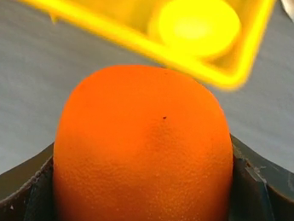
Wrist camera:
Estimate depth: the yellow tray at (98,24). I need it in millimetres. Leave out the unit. 286
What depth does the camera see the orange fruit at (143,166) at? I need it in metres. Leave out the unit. 0.095
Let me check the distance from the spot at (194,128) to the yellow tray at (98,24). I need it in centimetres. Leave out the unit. 20.9
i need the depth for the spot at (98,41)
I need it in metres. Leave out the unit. 0.345
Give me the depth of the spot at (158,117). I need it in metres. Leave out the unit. 0.100
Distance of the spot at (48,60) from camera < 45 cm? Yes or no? yes
